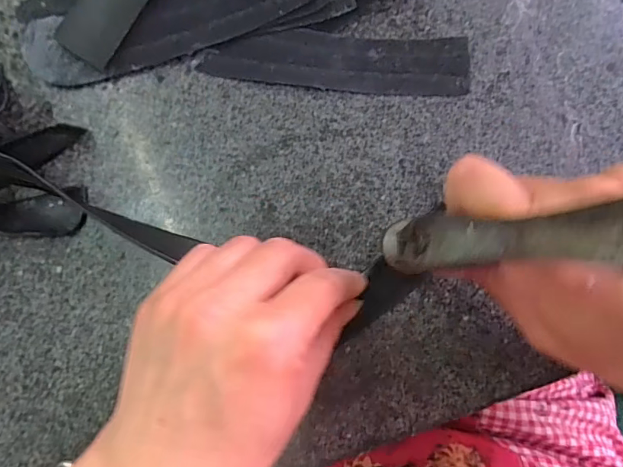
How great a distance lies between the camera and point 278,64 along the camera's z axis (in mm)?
255

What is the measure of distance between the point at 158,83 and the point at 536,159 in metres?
0.22

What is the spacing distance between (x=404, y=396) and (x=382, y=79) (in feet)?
0.57

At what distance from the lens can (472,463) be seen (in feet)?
0.92

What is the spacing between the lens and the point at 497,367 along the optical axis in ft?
0.82

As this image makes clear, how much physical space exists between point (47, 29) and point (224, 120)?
0.10 metres

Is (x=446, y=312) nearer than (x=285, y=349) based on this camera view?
No

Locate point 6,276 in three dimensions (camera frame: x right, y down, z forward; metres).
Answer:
(-0.161, 0.023, 0.249)

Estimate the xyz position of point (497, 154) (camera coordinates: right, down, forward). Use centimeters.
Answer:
(10.5, -4.4, 25.6)

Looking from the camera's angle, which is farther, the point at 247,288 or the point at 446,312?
the point at 446,312

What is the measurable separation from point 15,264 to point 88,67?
0.11 metres

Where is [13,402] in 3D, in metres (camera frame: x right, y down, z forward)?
(-0.155, 0.088, 0.244)

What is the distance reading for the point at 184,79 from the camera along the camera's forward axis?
256mm

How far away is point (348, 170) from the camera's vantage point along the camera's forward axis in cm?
25.5

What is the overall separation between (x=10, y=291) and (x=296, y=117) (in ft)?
0.58

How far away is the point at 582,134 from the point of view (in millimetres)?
257

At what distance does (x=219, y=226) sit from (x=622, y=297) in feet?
0.61

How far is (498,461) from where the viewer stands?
0.930ft

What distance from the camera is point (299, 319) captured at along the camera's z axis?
17.7 centimetres

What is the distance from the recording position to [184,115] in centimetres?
25.5
